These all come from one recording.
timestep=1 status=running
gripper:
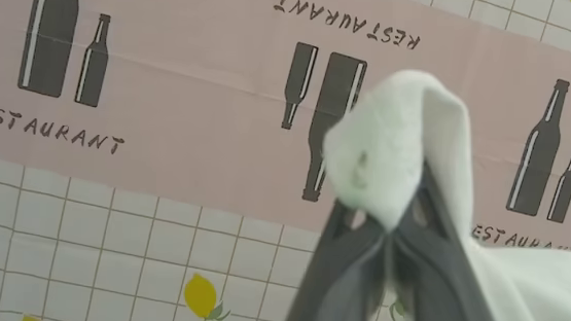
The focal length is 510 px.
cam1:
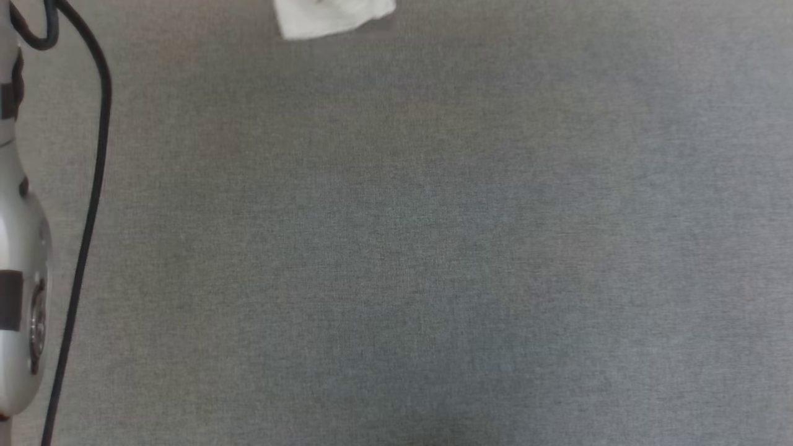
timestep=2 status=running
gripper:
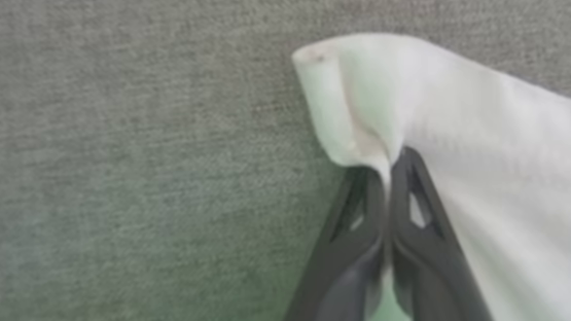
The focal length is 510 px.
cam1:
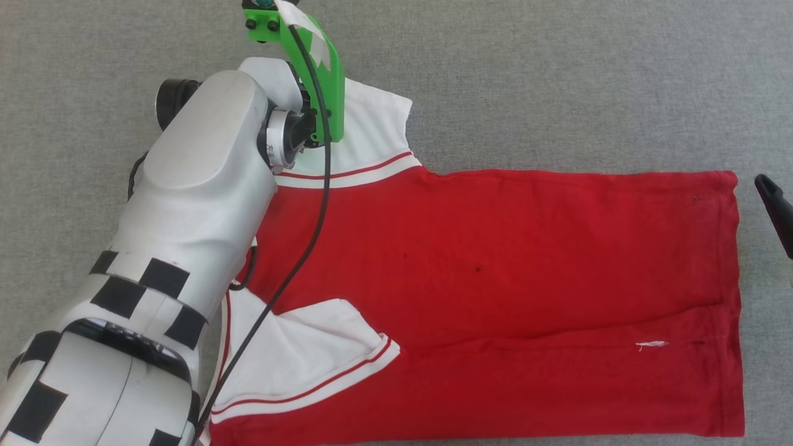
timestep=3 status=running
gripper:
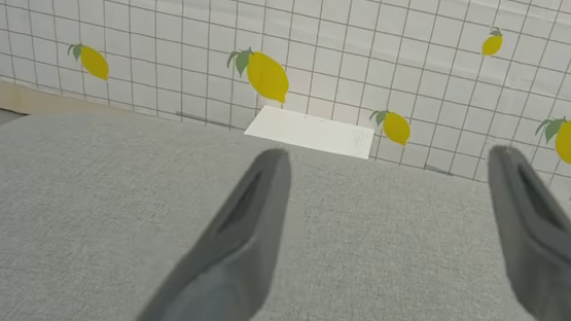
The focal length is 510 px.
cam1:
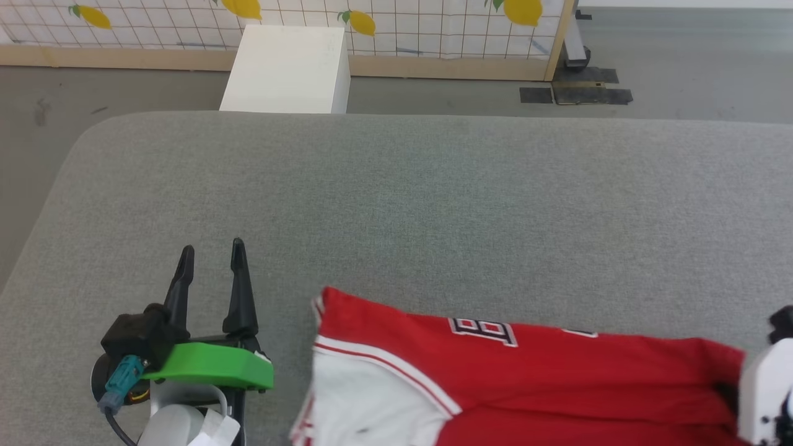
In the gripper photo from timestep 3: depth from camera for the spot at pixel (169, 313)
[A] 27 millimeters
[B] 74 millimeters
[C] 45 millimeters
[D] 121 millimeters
B

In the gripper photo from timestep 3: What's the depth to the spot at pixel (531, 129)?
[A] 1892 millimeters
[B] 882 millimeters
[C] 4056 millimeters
B

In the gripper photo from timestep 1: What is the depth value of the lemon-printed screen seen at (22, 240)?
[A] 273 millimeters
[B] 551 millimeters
B

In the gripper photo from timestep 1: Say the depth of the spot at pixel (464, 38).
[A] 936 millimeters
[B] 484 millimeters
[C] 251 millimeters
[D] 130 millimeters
B

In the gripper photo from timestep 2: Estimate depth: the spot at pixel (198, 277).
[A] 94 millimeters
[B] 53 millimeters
A

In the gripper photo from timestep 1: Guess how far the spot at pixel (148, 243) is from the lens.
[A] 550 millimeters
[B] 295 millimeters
A

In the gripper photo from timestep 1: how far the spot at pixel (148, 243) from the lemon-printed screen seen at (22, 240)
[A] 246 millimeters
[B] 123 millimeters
B

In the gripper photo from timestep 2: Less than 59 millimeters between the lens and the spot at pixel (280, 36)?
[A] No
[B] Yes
A

